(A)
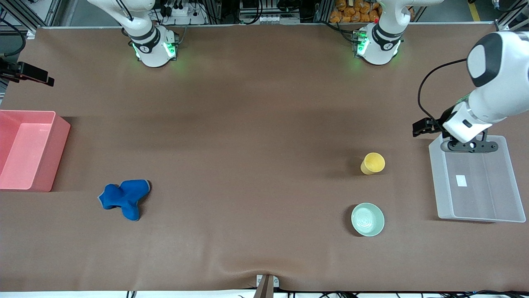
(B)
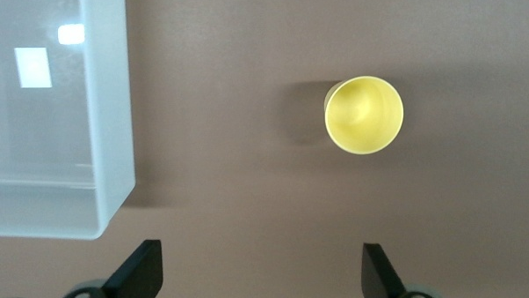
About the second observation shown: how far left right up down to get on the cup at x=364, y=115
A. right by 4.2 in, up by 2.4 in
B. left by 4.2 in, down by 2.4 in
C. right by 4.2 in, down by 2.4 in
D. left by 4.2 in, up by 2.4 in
A

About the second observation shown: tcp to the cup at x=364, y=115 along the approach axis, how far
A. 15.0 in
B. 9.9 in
B

